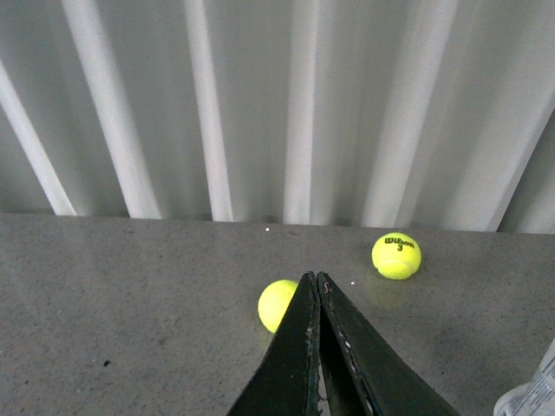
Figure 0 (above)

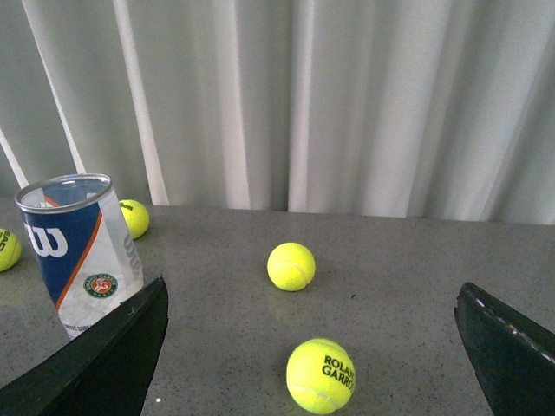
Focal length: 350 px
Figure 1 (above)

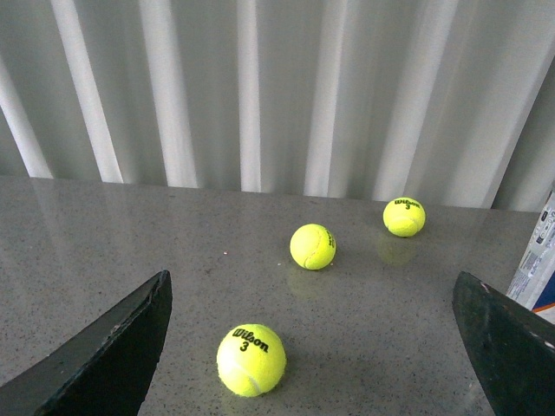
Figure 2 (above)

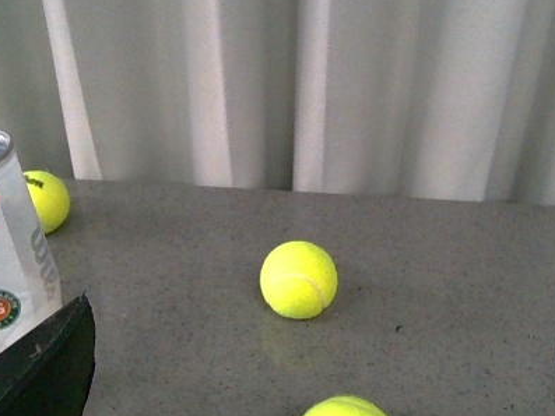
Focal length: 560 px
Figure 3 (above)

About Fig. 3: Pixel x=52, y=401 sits 8.4cm from the camera.
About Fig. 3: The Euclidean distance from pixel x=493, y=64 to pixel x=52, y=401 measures 59.6cm.
